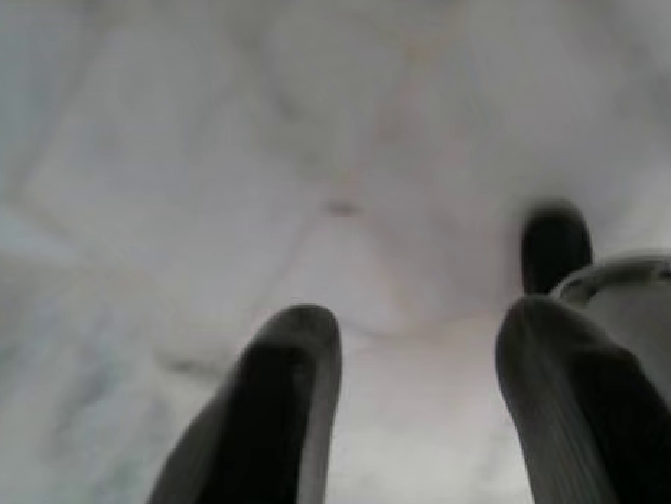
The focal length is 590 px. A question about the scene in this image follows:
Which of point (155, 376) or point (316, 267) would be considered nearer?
point (316, 267)

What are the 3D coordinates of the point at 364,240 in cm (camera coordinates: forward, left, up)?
(66.7, -3.3, 1.2)

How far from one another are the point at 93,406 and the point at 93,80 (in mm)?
452

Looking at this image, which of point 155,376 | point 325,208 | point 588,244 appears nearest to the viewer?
point 588,244

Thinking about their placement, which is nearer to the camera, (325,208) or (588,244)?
(588,244)

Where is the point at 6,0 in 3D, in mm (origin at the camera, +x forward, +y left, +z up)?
(901, 471, 360)

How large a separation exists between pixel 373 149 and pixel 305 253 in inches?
5.54

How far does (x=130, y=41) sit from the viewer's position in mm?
843

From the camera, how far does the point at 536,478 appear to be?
0.084 meters

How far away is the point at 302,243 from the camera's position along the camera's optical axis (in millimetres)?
685

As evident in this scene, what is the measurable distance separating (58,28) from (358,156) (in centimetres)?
51.6

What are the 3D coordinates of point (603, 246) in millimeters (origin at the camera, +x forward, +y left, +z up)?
(619, -291, 6)

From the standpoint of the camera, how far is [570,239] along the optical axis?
588 mm

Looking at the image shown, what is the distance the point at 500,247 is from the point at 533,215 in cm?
5.0

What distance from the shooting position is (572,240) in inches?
23.09

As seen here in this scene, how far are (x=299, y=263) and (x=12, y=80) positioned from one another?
52.5 cm

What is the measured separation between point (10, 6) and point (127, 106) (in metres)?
0.251

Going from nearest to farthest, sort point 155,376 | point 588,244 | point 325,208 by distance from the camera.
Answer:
point 588,244 < point 325,208 < point 155,376

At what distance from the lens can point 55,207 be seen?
850 millimetres

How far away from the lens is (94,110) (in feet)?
2.773

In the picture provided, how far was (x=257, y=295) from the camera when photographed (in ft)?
2.323

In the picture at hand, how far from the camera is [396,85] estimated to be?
2.144ft
